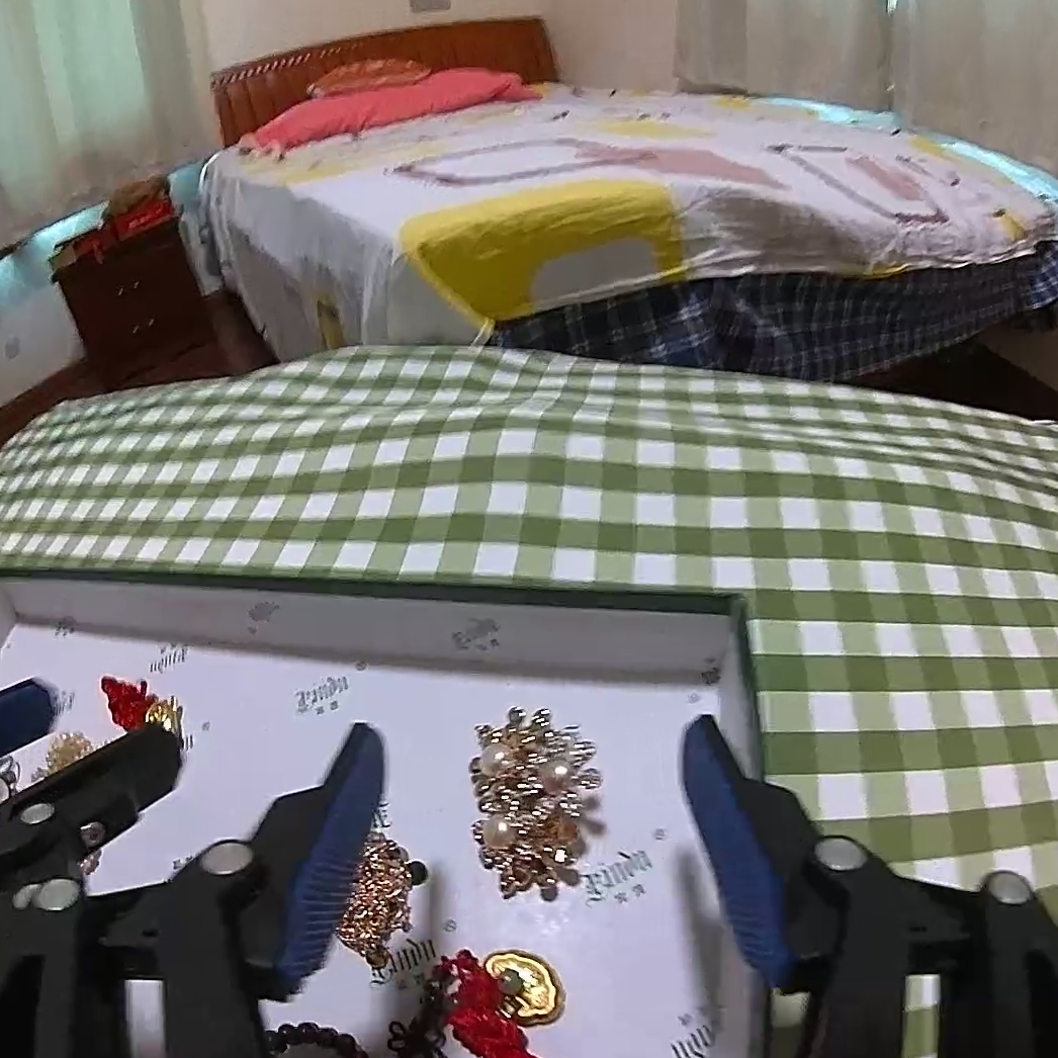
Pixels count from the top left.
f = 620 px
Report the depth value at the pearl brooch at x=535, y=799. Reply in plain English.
The camera is separated from the pearl brooch at x=535, y=799 by 163 mm.
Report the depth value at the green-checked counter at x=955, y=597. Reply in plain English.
The camera is separated from the green-checked counter at x=955, y=597 by 194 mm.
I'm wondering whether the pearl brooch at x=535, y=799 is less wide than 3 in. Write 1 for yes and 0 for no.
1
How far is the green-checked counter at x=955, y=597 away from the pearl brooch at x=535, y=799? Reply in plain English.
As the crow flies, the green-checked counter at x=955, y=597 to the pearl brooch at x=535, y=799 is 171 mm.
